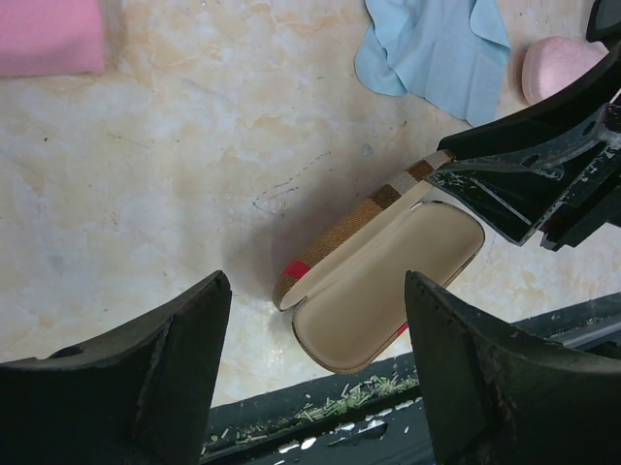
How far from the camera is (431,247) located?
0.274 metres

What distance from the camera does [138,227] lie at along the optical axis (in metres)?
0.208

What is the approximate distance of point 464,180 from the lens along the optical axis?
0.249m

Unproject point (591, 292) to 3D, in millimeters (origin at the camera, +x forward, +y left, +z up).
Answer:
(461, -340, -73)

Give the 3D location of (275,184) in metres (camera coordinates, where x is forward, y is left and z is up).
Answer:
(0.247, 0.026, 0.032)

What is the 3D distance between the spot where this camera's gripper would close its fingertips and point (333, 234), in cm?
6.5

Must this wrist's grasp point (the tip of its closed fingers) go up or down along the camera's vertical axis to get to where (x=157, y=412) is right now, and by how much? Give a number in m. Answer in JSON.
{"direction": "down", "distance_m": 0.021}

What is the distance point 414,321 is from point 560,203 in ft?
0.446

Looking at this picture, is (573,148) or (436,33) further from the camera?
(436,33)

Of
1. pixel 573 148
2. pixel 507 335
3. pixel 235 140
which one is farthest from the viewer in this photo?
pixel 235 140

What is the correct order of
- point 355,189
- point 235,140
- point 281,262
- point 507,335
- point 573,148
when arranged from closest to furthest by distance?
1. point 507,335
2. point 573,148
3. point 235,140
4. point 281,262
5. point 355,189

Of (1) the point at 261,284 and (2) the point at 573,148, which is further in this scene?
(1) the point at 261,284

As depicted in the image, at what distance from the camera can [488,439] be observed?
0.251ft

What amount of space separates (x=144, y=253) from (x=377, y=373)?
214 millimetres

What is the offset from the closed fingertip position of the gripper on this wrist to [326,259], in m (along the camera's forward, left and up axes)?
(0.060, -0.005, 0.005)

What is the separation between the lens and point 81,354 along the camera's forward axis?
73mm

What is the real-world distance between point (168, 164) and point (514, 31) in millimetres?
347

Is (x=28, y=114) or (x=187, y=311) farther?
(x=28, y=114)

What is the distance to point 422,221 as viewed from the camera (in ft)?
0.961

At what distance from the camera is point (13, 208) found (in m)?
0.181

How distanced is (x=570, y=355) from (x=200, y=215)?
196 mm

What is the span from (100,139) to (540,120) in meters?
0.249

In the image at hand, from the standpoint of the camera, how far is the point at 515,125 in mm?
233

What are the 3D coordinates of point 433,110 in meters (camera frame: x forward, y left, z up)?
(0.312, -0.097, 0.101)

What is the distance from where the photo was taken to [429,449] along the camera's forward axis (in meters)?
0.331

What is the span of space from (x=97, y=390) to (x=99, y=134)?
174 millimetres

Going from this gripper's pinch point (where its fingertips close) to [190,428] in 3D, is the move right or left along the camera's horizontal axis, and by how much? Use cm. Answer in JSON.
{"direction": "left", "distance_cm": 3.6}
